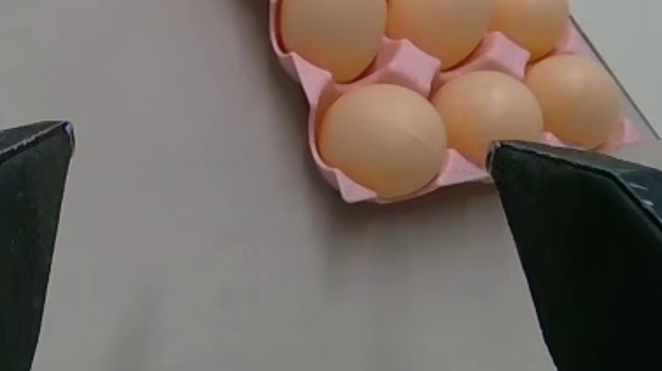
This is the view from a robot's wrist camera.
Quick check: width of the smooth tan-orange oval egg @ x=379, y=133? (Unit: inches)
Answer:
1.6 inches.
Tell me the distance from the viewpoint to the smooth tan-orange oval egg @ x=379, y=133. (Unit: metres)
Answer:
0.221 metres.
